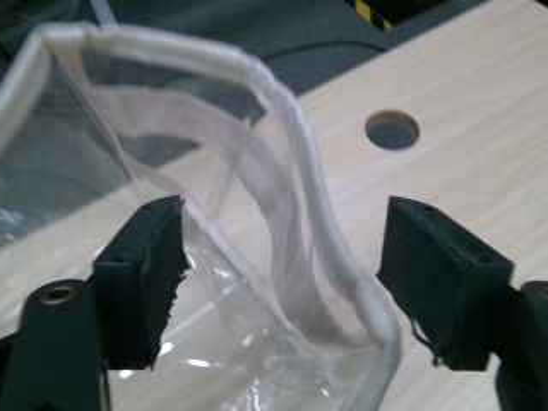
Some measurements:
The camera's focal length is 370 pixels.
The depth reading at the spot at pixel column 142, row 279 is 7 centimeters.
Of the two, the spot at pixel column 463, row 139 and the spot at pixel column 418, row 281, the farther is the spot at pixel column 463, row 139.
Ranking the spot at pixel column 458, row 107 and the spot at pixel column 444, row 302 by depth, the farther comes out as the spot at pixel column 458, row 107.
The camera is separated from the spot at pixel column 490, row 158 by 33 centimeters.
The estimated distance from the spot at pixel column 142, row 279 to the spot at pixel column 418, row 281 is 6 centimeters.
